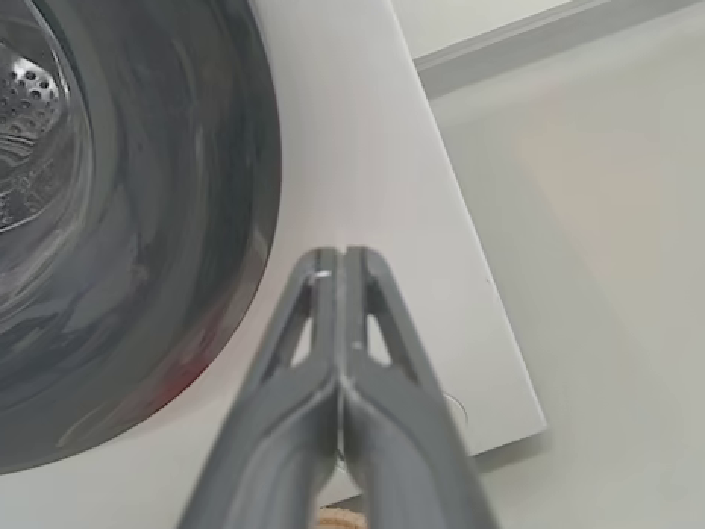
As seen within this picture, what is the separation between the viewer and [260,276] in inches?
17.64

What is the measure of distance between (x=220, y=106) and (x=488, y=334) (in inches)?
10.01

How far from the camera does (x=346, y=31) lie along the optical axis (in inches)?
15.62

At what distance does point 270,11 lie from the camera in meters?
0.38

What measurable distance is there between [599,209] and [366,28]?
0.49 meters

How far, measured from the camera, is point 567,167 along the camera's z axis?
889mm

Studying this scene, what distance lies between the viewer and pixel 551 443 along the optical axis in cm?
61.4

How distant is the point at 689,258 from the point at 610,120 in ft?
0.92

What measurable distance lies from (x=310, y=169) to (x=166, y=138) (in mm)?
84

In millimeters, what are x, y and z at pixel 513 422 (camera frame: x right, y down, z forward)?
(125, 123, 584)

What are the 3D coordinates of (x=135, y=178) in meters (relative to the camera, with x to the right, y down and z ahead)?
(-0.117, -0.047, 0.411)

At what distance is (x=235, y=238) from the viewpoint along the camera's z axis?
423mm

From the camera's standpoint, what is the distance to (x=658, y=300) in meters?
0.68

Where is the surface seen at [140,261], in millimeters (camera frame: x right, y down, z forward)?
(-120, -2, 429)

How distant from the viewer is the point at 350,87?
414 mm

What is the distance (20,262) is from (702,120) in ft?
2.42

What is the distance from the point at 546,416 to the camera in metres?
0.63

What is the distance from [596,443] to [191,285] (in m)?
0.35
